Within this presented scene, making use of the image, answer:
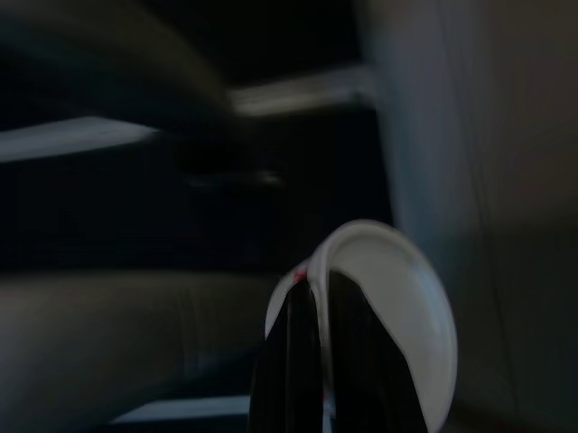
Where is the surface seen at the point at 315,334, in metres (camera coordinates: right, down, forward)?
(0.006, 0.026, 0.079)

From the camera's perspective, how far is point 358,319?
0.261 feet

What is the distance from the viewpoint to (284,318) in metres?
0.082

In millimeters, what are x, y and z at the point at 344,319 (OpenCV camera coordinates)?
(12, 23, 80)

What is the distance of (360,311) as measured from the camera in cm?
8.3

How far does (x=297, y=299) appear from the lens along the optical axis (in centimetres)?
8.8

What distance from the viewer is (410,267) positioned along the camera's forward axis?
15.3cm

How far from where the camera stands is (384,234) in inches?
5.83

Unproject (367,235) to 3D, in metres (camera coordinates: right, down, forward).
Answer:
(0.030, 0.009, 0.143)

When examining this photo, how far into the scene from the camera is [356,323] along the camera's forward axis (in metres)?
0.079

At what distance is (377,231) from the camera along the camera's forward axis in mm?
145

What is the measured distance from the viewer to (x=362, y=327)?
0.078 meters
